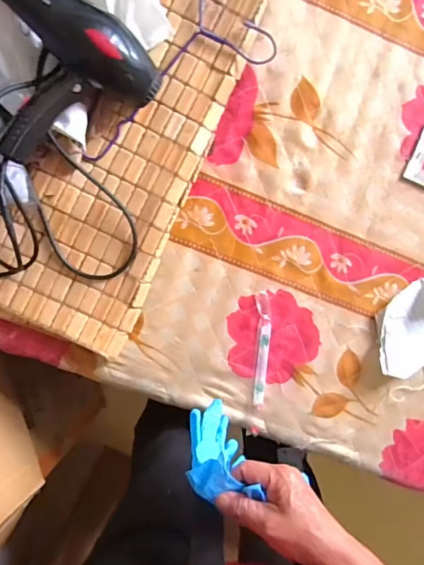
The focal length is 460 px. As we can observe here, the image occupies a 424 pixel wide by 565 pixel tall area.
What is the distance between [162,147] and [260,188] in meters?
0.151

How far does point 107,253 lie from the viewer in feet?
2.146

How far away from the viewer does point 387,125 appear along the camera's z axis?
2.137 ft

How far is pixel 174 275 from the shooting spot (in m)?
0.678

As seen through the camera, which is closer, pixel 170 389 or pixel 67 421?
pixel 170 389

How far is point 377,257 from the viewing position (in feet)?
2.229

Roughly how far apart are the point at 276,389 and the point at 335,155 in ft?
1.203

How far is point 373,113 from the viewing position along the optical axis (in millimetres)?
649

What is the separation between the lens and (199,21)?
60.4 cm

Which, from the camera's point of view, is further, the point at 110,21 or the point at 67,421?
the point at 67,421

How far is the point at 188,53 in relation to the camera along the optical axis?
611mm

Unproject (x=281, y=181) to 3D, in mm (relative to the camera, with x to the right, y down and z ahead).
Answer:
(103, -150, 659)

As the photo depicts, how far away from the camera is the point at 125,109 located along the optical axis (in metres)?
0.621

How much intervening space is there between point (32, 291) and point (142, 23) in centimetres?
39.1

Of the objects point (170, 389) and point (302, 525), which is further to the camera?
point (170, 389)

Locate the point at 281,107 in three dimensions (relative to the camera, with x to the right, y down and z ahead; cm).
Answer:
(10.3, -25.7, 64.7)

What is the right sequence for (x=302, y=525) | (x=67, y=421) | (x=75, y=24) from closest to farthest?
(x=302, y=525)
(x=75, y=24)
(x=67, y=421)

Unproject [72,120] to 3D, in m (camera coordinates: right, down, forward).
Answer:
(-0.174, -0.205, 0.574)

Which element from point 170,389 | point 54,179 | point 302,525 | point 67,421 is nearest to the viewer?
point 302,525

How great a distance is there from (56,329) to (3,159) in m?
0.245

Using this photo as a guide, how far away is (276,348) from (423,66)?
47.7cm

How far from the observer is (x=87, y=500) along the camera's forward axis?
3.817 ft

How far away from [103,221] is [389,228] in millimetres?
422
